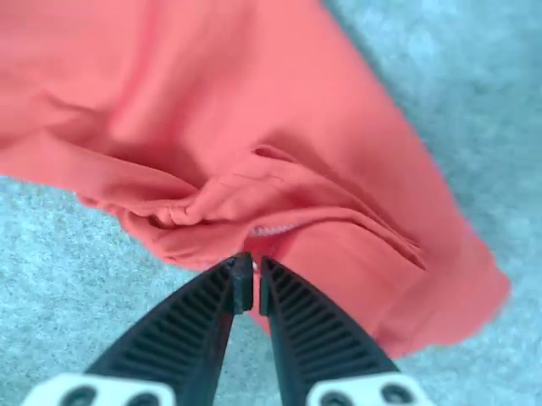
Depth of the red shirt at column 254, row 127 from the viewer (cm)? Answer in a sentence. -> The red shirt at column 254, row 127 lies at roughly 18.0 centimeters from the camera.
For this image, determine the depth of the surface at column 51, row 288. Measure in cm. Answer in a sentence. -> Measured from the camera, the surface at column 51, row 288 is 21.7 centimeters away.
Camera distance of the surface at column 315, row 69 (cm)? Answer in a sentence. -> The distance from the camera to the surface at column 315, row 69 is 17.9 centimeters.
Please verify whether the lens is less than 10 centimeters from the surface at column 405, row 80. True or false? -> false
What's the z-distance of the surface at column 185, row 194 from the camera (cm)? Answer in a sentence. -> In this image, the depth of the surface at column 185, row 194 is roughly 18.7 centimeters.
Between the surface at column 185, row 194 and the red shirt at column 254, row 127, how far is it (cm)? Reply in plain English. -> Straight-line distance, the red shirt at column 254, row 127 to the surface at column 185, row 194: 4.6 centimeters.
Between the surface at column 259, row 113 and the surface at column 297, row 63, how far is it (cm)? Answer in a sentence. -> The 3D distance between the surface at column 297, row 63 and the surface at column 259, row 113 comes to 2.9 centimeters.
What is the distance between the camera and the surface at column 178, row 110 (cm)? Answer in a sentence. -> The distance from the camera to the surface at column 178, row 110 is 18.5 centimeters.
